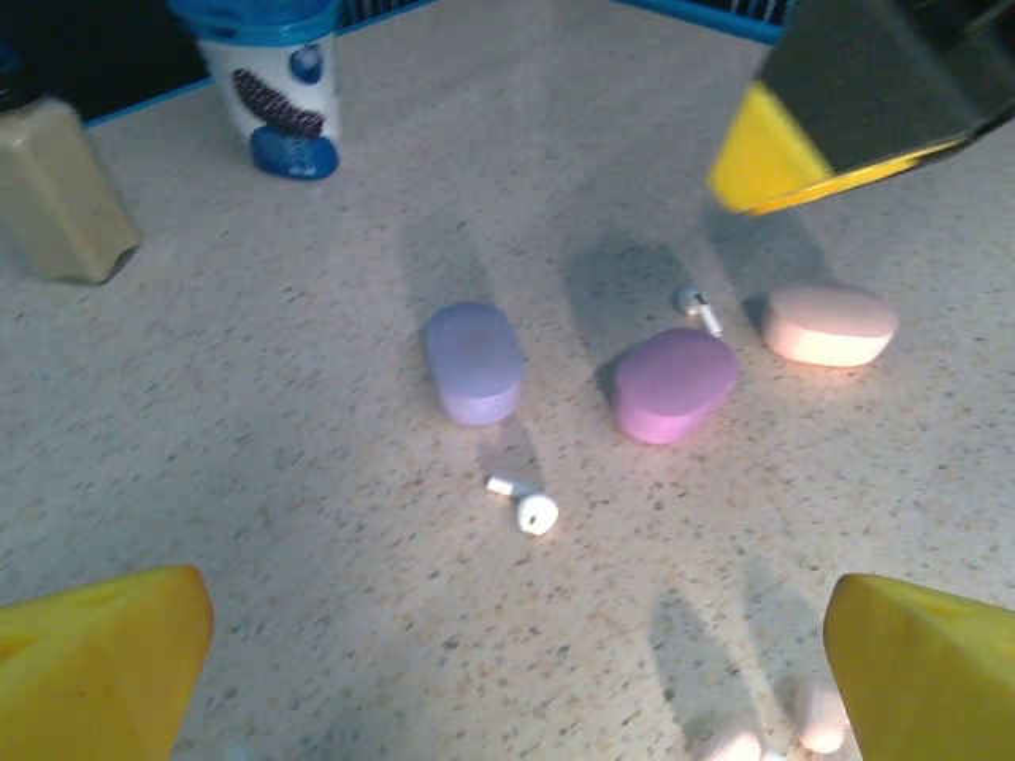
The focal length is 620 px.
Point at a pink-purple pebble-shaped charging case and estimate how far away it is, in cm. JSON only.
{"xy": [677, 376], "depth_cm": 25.8}
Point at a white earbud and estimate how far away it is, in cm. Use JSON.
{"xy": [692, 302], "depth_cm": 31.5}
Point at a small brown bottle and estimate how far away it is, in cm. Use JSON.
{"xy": [61, 206], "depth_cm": 29.5}
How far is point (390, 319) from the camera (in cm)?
31.6
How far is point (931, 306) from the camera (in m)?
0.331
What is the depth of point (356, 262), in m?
0.347
